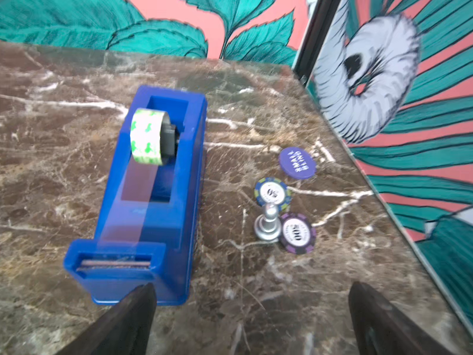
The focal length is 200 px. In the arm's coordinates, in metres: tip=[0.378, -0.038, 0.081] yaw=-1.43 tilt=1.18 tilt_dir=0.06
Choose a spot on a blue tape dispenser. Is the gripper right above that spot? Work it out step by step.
Blue tape dispenser: pixel (148, 196)
Going straight down, the gripper lands at: (231, 319)
Error right in the image: about -0.065 m
Error up in the image: about 0.054 m
Image right, in the arm's axes = (cos(yaw), sin(yaw)) = (cos(-1.43), sin(-1.43)) = (0.140, -0.990)
Image up, in the arm's axes = (-sin(yaw), cos(yaw)) = (0.990, 0.140)
Move = error right * image right + error up * image up = -0.065 * (0.140, -0.990) + 0.054 * (0.990, 0.140) = (0.044, 0.072) m
Target = tip + move = (0.378, -0.038) + (0.044, 0.072) = (0.422, 0.034) m
Length of the move = sqrt(0.044^2 + 0.072^2) = 0.084 m
Lined up (within 0.02 m)? 0.084 >= 0.02, so no
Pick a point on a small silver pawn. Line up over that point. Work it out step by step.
Small silver pawn: pixel (267, 226)
Going straight down, the gripper lands at: (231, 319)
Error right in the image: about 0.026 m
Error up in the image: about 0.064 m
Image right, in the arm's axes = (cos(yaw), sin(yaw)) = (cos(-1.43), sin(-1.43)) = (0.140, -0.990)
Image up, in the arm's axes = (-sin(yaw), cos(yaw)) = (0.990, 0.140)
Move = error right * image right + error up * image up = 0.026 * (0.140, -0.990) + 0.064 * (0.990, 0.140) = (0.067, -0.017) m
Target = tip + move = (0.378, -0.038) + (0.067, -0.017) = (0.445, -0.055) m
Length of the move = sqrt(0.067^2 + (-0.017)^2) = 0.069 m
Lined up before the move (within 0.02 m)? 0.069 >= 0.02, so no
